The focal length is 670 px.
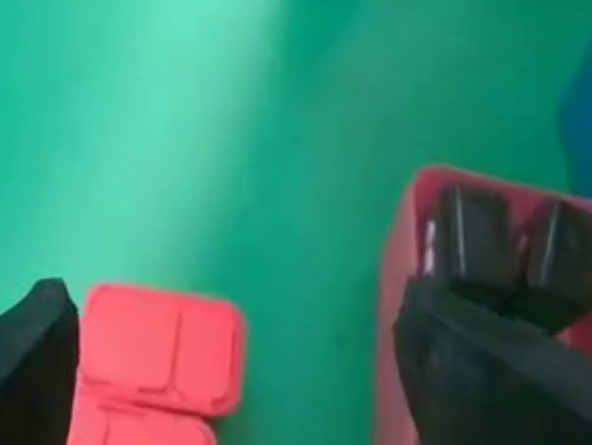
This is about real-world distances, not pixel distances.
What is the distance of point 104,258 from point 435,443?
0.297 metres

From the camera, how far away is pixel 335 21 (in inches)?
20.59

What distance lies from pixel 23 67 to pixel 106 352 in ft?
0.838

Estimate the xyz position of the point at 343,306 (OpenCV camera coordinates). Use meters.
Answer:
(0.024, 0.047, 0.389)

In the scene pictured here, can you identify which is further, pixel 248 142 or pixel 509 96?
pixel 509 96

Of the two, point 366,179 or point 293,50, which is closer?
point 366,179

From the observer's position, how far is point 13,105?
407mm

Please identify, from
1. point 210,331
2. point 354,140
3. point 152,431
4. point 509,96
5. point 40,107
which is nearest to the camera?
point 152,431

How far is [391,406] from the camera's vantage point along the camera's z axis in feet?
1.079

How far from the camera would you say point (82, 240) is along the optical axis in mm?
369

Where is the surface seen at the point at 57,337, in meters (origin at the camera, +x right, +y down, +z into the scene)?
(-0.031, 0.015, 0.085)

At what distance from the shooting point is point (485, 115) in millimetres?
504

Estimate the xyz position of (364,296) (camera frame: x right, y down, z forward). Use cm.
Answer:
(3.6, 4.2, 39.7)

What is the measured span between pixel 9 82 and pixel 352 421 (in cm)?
29.5

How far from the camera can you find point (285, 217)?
1.353ft

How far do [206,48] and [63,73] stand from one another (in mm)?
105

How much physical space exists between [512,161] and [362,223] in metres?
0.127

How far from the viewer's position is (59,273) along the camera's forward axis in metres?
0.354

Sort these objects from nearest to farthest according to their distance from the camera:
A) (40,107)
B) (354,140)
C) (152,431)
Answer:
(152,431)
(40,107)
(354,140)

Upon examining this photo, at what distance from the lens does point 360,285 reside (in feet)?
1.312

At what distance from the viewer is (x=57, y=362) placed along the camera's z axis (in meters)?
0.086

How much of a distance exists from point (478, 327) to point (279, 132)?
0.367m

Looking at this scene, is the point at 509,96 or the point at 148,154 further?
the point at 509,96
